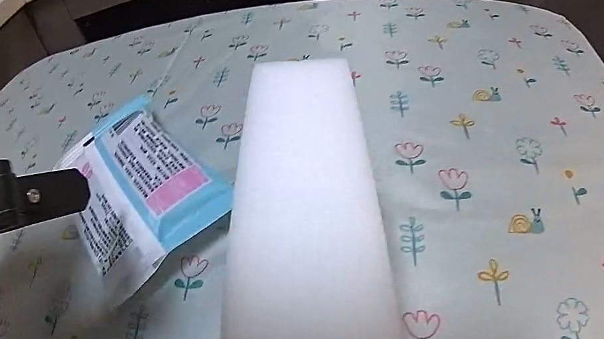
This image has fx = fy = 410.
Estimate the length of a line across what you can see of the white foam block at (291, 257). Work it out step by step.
Actual span ≈ 2.9 cm
Edges: (227, 261), (387, 252)
Span in the image = √((387 − 227)² + (261 − 252)²) = 160 px
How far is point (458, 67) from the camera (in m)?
0.253
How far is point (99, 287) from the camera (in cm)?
19.4
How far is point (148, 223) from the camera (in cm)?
18.2
